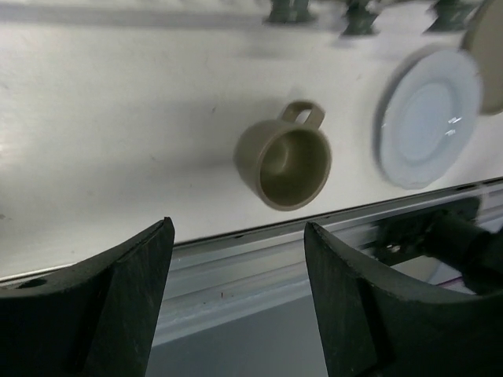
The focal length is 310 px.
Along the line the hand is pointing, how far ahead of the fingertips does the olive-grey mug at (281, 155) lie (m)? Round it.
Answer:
It's 0.11 meters.
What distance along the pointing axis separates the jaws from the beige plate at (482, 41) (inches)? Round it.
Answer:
10 inches ahead.
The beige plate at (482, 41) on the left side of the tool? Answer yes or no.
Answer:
no
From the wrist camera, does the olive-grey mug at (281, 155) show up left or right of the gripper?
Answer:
Right, as far as I can tell.
